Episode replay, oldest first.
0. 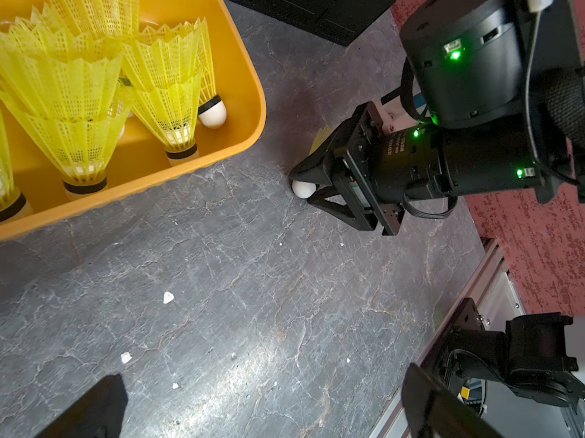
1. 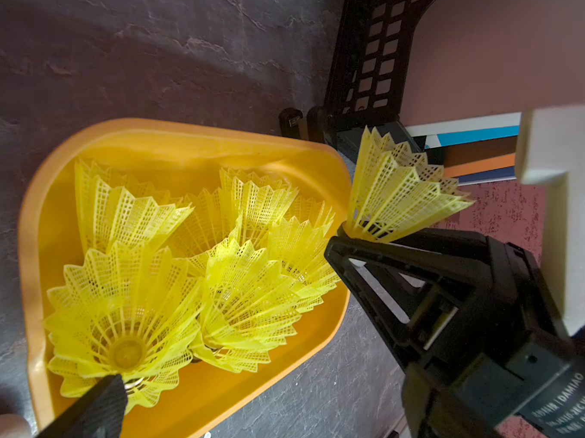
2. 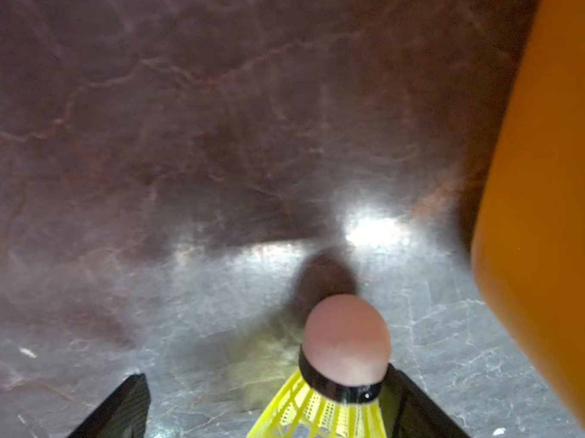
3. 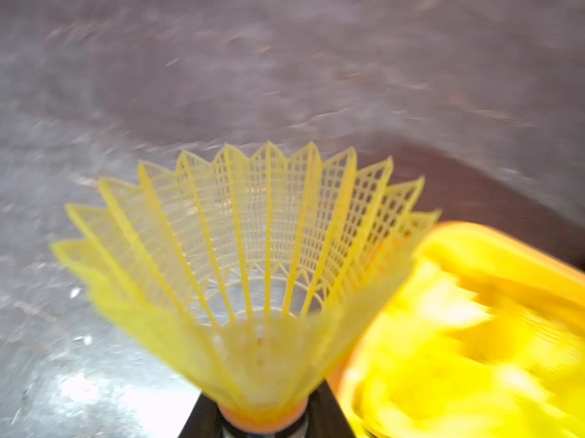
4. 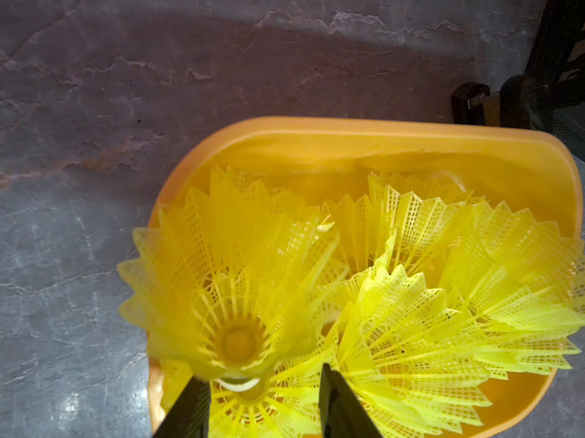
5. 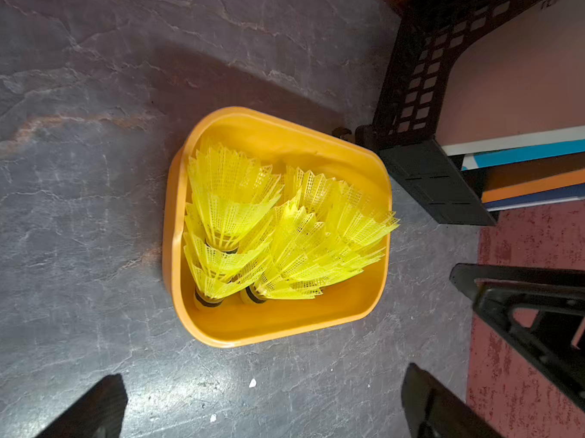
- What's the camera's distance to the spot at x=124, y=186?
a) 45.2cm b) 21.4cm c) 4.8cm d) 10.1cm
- b)
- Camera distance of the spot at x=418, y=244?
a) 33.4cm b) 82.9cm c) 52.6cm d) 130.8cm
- c)
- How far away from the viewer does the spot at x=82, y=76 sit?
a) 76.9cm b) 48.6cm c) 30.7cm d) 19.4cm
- d)
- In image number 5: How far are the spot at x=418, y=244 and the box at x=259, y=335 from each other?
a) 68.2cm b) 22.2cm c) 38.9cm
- c)
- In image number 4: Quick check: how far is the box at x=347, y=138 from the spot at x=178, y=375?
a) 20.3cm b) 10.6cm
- b)
